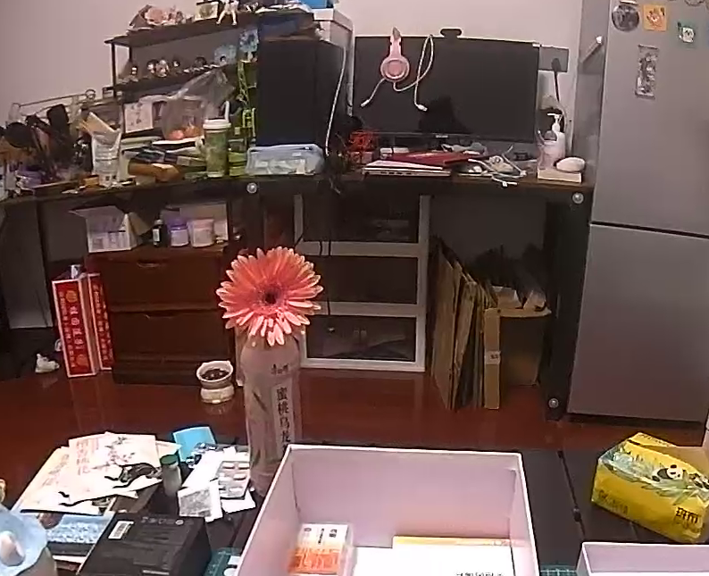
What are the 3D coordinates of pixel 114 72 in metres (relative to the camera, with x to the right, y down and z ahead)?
(-0.916, -0.859, 2.334)

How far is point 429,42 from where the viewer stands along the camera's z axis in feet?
6.923

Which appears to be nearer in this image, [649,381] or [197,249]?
[649,381]

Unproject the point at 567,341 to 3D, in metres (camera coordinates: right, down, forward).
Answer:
(0.637, 0.149, 1.926)

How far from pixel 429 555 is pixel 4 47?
2769 mm

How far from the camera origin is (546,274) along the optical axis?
216.0 cm

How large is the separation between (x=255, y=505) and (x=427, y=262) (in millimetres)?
1610

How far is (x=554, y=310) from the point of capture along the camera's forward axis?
204.8 cm

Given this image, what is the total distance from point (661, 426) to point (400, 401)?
83.0 cm

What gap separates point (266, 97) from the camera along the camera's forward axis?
1.950m

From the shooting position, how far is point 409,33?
7.173 ft

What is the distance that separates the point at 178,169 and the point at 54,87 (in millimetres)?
857

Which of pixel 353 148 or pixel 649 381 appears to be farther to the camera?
pixel 353 148

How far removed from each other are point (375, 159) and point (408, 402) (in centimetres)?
78.2

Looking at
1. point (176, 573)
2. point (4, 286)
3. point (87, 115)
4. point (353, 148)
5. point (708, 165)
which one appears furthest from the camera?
point (4, 286)

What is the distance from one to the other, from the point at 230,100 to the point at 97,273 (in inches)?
29.24

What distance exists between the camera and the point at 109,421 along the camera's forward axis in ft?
6.645

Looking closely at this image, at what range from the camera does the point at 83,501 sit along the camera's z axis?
0.639 m

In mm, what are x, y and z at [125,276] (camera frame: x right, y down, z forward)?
(-791, -74, 2219)

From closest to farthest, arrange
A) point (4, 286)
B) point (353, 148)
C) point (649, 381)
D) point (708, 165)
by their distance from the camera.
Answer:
1. point (708, 165)
2. point (649, 381)
3. point (353, 148)
4. point (4, 286)

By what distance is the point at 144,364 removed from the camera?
228.6cm

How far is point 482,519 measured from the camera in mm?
578

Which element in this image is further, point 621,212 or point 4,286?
point 4,286
